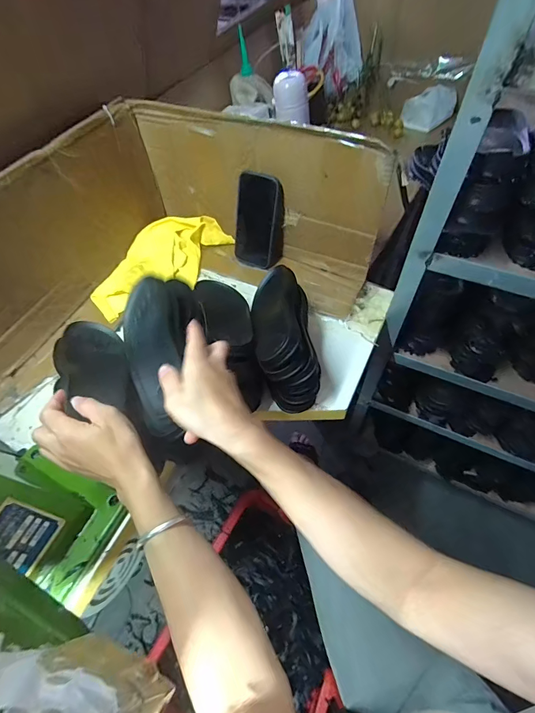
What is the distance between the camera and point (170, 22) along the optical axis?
707mm

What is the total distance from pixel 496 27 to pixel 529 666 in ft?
1.64

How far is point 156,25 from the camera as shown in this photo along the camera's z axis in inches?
26.54

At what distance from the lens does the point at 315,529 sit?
33.3cm

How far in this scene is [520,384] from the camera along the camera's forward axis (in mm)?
641

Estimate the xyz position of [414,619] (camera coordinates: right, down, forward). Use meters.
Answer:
(0.130, 0.233, 0.313)

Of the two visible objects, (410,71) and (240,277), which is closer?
(240,277)

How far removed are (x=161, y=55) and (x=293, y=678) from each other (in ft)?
4.56

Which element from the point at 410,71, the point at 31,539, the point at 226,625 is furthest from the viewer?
the point at 410,71

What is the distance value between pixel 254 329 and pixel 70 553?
14.46 inches

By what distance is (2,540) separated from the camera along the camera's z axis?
0.38 metres

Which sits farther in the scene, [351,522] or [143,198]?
[143,198]

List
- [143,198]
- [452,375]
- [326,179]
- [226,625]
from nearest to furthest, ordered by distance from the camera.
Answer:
[226,625], [326,179], [452,375], [143,198]

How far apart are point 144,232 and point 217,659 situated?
737mm

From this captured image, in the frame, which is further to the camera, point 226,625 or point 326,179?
point 326,179

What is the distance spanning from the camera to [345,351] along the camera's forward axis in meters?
0.59

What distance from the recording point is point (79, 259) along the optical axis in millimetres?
665

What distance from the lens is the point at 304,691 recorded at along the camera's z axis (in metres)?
0.80

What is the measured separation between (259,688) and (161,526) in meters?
0.16

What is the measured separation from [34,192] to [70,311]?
0.697 feet

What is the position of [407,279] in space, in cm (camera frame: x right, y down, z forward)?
(21.6, -12.0, 54.5)

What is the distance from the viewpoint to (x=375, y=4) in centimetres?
110.8

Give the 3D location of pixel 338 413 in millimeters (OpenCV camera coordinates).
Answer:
(107, 87, 533)
